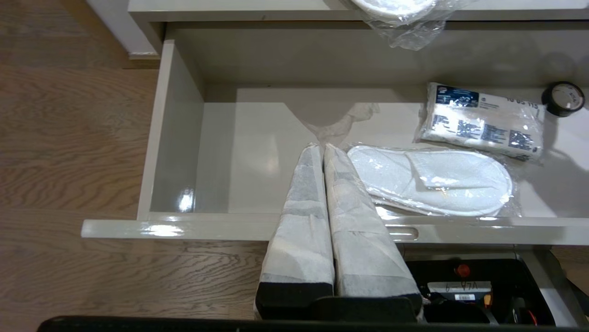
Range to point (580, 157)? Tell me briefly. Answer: The range from the camera to point (580, 157) is 53.0 cm.
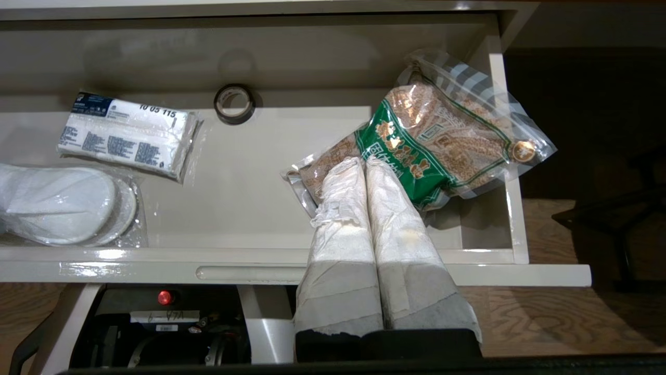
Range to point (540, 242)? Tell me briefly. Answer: The range from the camera to point (540, 242) is 85.2 cm.
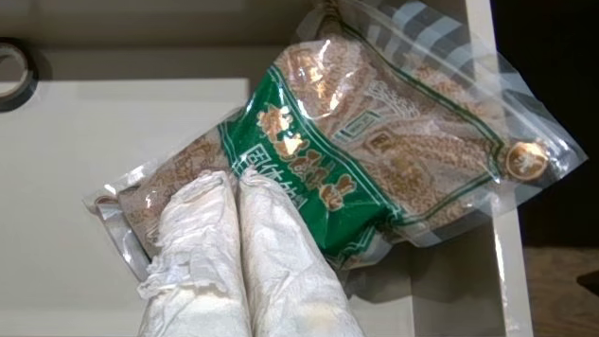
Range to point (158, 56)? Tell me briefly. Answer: The range from the camera to point (158, 56) is 53.6 cm.
